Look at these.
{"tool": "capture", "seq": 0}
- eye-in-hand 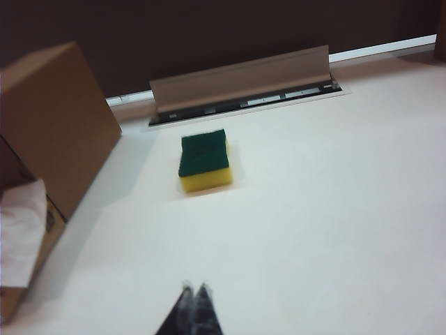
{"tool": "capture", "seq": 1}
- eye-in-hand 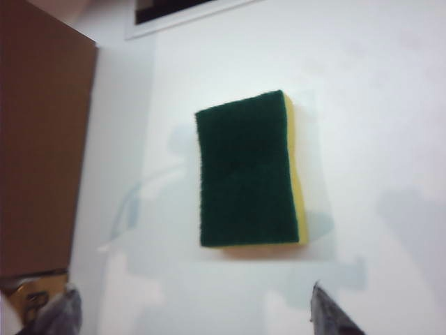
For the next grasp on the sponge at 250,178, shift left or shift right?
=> right
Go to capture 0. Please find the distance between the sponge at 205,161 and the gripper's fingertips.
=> roughly 34.2 cm
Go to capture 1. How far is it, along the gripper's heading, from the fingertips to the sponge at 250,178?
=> roughly 11.8 cm
